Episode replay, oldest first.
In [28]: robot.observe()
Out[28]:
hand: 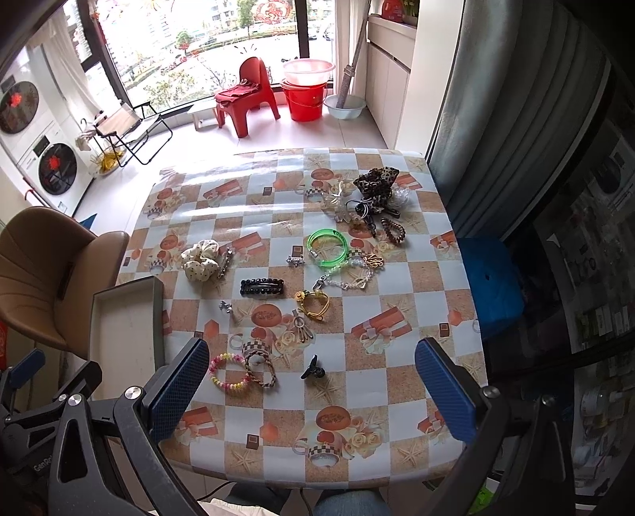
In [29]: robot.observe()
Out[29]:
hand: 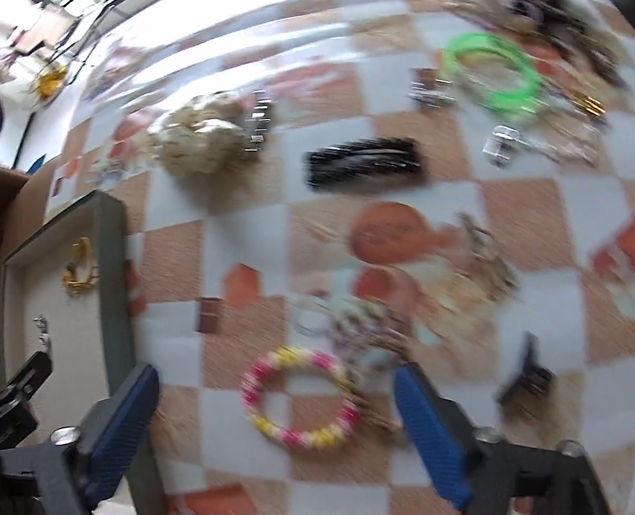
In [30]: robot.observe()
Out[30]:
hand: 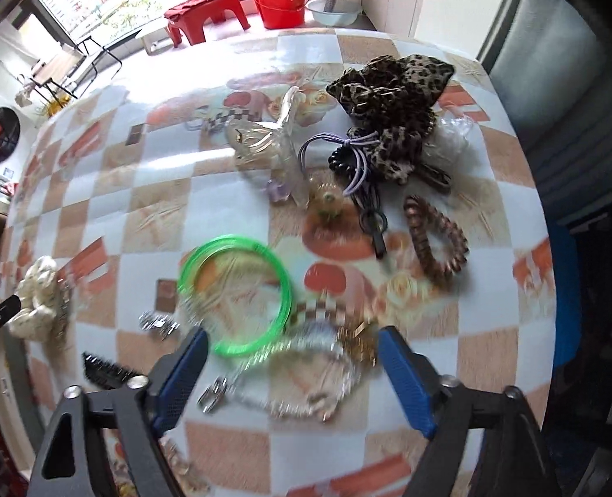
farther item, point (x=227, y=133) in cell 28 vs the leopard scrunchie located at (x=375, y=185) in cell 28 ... point (x=227, y=133) in cell 28
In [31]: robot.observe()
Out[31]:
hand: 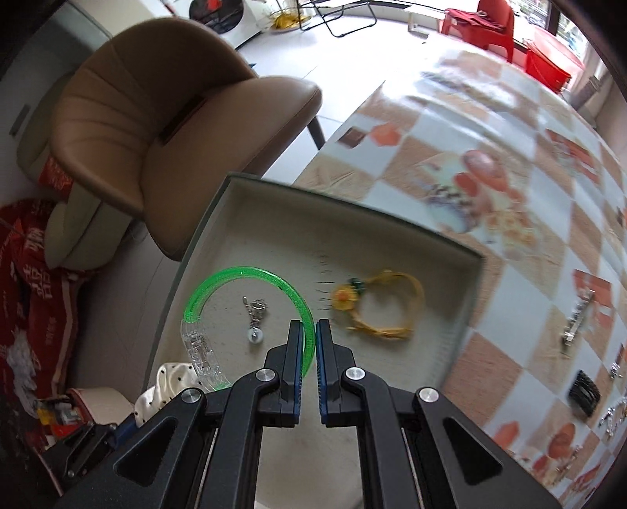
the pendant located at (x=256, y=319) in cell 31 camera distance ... 7.4 inches
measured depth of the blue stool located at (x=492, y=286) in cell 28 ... 21.6 inches
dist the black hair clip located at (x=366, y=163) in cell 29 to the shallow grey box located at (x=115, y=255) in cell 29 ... 8.6 inches
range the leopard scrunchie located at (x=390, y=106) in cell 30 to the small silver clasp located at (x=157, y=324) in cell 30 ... 9.1 inches
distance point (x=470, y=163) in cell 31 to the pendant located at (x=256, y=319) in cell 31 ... 9.4 inches
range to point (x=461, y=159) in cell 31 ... 6.9 inches
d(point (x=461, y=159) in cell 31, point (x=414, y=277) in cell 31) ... 5.0 inches
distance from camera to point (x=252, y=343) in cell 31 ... 7.3 inches
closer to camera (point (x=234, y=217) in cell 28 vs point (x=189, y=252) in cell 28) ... point (x=189, y=252) in cell 28
